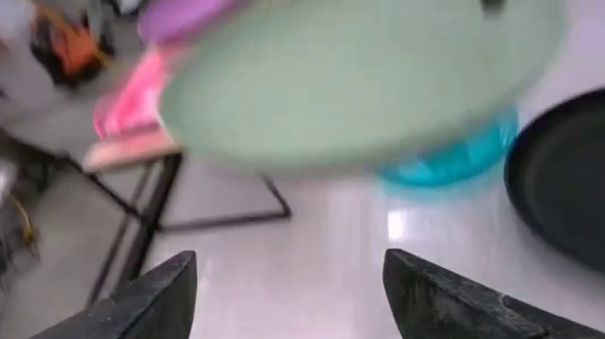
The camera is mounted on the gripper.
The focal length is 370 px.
The black plate at (562, 157): still ahead of the fingertips after they advance 10 cm in the direction they face?
1: Yes
2: No
=> 1
Report the pale green plate at (328, 83)'s offset above or below the gripper's aim line in the gripper's own frame.
1: up by 5 cm
2: down by 5 cm
=> 1
how much further forward from the gripper tips to the pale green plate at (328, 83)
1: 12 cm
2: 4 cm
3: 7 cm
=> 1
Need the left-right offset of the black plate at (562, 157) wrt the fingertips.
1: left by 26 cm
2: right by 26 cm
=> 2
Lateral offset, tool tip to the pale green plate at (328, 83)?
1: left by 3 cm
2: right by 3 cm
=> 2
